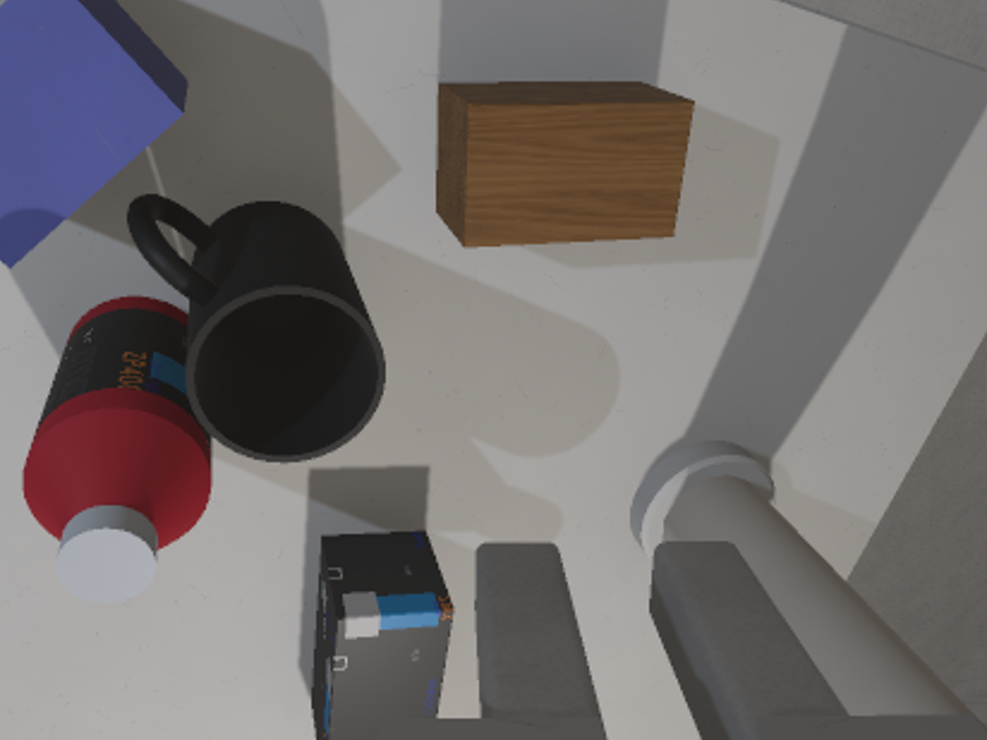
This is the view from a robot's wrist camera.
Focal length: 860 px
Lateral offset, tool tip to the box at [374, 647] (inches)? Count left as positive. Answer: 2.5
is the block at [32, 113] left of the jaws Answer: yes
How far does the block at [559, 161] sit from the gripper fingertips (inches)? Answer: 10.1
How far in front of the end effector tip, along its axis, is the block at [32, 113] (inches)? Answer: 7.2
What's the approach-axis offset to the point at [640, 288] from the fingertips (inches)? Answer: 13.2
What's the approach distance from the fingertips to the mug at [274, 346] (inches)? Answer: 11.3
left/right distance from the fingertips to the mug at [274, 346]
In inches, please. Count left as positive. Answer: 4.3
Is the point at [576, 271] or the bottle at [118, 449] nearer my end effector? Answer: bottle at [118, 449]
